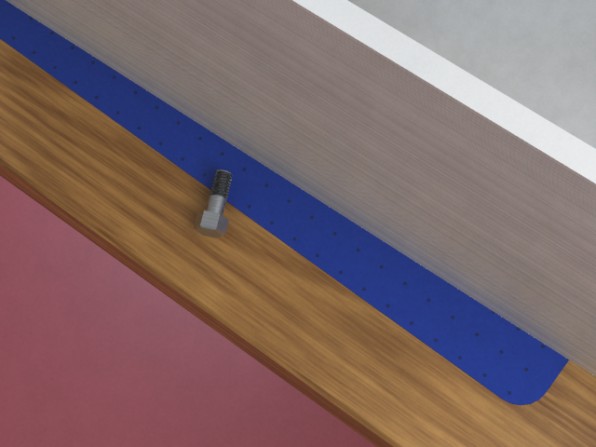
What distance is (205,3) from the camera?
1.555 feet

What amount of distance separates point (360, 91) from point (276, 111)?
7.4cm

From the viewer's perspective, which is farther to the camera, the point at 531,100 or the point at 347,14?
the point at 531,100

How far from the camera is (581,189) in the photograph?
1.360ft

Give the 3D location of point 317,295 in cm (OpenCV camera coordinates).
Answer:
(0.8, 3.1, 57.2)

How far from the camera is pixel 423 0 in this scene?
61.4 cm

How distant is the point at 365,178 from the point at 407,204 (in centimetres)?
2.0

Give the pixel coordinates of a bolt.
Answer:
[215, 208]

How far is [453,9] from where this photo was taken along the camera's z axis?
0.613m

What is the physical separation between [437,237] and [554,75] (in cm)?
11.7

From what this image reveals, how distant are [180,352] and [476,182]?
85.6cm

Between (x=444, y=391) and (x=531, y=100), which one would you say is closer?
(x=444, y=391)

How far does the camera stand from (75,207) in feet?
1.923

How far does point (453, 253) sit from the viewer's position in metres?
0.536

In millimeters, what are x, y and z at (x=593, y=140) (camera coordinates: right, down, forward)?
(133, -37, 590)

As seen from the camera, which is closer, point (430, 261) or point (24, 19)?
point (430, 261)

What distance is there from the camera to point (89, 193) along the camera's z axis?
1.930 ft

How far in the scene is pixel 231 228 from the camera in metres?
0.582
